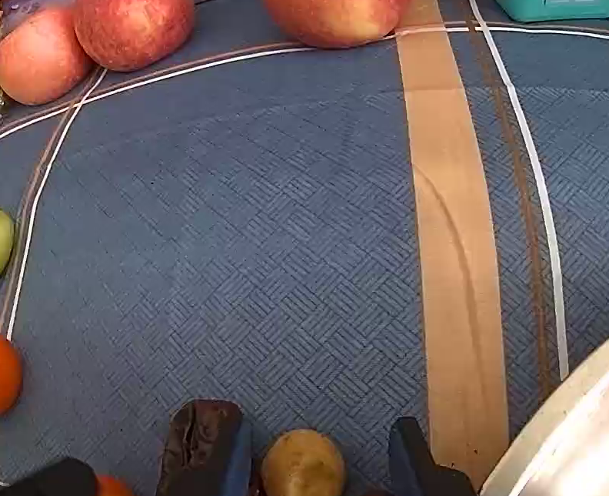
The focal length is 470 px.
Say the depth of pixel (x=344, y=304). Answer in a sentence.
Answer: It's about 157 mm away.
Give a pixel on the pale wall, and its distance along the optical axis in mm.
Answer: No pale wall in view, so I can't say.
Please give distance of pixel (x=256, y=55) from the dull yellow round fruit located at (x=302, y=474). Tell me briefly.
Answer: Just about 209 mm.
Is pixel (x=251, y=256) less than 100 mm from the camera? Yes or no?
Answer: No.
